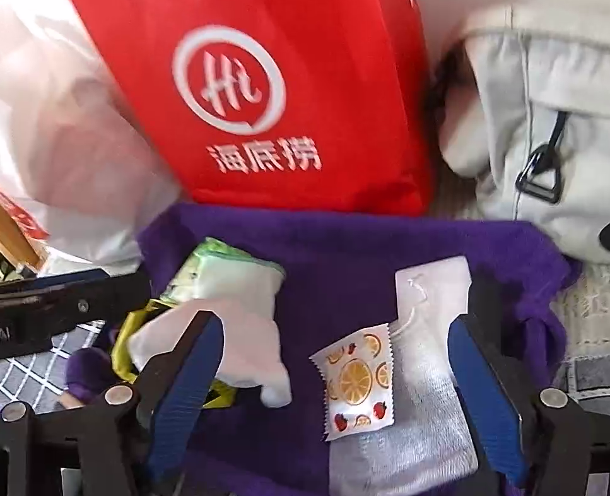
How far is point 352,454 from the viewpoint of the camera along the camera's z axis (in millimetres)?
208

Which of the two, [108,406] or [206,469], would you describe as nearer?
[108,406]

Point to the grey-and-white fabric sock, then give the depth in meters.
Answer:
(412, 410), 0.197 meters

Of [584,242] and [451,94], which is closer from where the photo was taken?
[584,242]

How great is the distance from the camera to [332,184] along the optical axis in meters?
0.288

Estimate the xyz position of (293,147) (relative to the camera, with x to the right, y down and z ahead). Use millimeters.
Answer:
(-9, -72, 272)

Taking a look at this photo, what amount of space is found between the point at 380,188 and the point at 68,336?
0.356 meters

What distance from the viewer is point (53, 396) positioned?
1.034ft

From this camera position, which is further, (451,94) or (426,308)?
(451,94)

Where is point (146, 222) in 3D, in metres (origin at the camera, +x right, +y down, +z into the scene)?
(-0.164, -0.024, 0.377)

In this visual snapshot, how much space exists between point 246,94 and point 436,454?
0.813 feet

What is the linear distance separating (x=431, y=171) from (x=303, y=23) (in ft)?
0.546

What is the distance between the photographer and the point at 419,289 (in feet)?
0.783

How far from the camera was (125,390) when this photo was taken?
0.078m

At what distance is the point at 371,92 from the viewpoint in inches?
8.67

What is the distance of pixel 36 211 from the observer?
0.308 meters

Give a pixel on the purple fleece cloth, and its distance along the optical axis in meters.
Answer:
(327, 243), 0.309 meters

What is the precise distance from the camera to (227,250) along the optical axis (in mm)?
324

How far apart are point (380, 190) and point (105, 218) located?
0.870ft
